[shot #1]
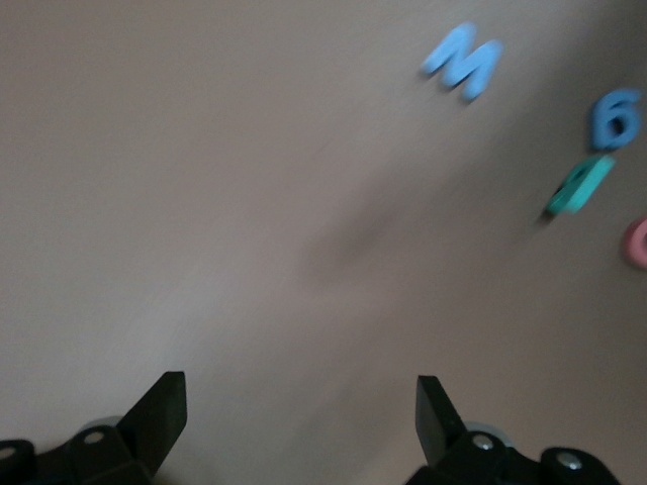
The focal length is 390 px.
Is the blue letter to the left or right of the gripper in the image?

Right.

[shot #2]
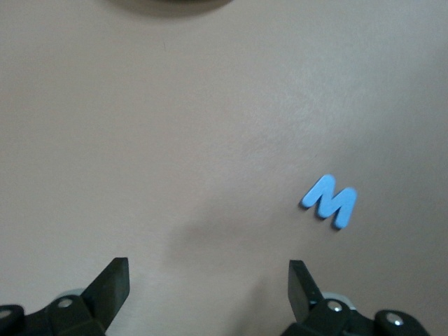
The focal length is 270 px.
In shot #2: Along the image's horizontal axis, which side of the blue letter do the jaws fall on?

Left.

